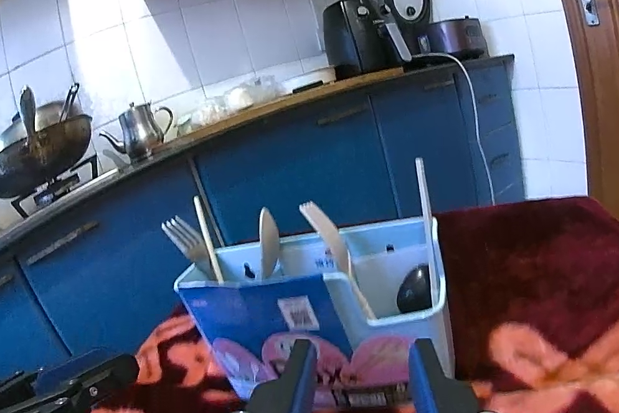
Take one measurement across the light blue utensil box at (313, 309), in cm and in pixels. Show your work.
Real span ≈ 12.8 cm
Edges: (302, 235), (329, 406)
Span in pixels = √((329 - 302)² + (406 - 235)²) = 173 px
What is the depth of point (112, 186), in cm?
54.5
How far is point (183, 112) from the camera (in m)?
1.045
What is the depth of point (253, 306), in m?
0.231
